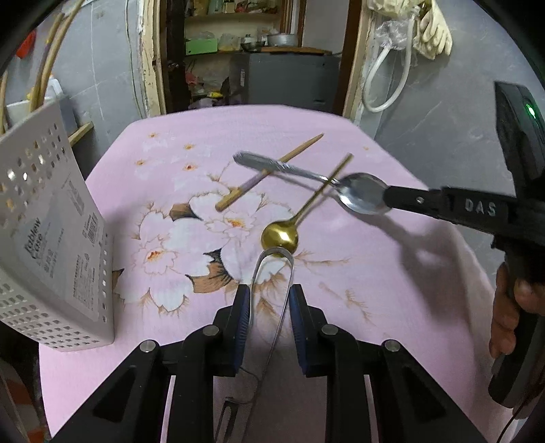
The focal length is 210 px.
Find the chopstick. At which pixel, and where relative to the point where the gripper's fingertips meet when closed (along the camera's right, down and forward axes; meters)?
[266,173], offset (-0.003, -0.102, 0.086)

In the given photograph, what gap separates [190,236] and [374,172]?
236 mm

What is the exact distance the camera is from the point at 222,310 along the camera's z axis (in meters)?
0.096

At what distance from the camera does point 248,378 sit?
0.329 ft

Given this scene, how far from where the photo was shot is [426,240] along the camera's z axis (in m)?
0.175

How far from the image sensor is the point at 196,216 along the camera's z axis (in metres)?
0.173

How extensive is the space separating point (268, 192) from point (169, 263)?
111mm

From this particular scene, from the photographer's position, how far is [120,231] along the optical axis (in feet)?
0.516

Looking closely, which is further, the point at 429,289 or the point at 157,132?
the point at 157,132

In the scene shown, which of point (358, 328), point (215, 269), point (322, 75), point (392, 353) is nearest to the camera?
point (392, 353)

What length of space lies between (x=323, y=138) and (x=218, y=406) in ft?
1.131

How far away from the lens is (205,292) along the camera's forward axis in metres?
0.132

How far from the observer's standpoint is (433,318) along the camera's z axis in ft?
0.401

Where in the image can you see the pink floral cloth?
(340, 290)

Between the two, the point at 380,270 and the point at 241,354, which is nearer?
the point at 241,354

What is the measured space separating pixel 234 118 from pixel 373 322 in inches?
13.04

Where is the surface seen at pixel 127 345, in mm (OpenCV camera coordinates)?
(-94, 71, 101)

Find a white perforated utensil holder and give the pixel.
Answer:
(51, 238)

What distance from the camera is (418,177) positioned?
22.37 inches

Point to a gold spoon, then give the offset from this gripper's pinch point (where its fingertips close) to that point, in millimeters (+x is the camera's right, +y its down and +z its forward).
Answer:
(279,234), offset (8, -37, 25)

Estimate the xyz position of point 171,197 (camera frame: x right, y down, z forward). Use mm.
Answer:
(-95, -39, 185)
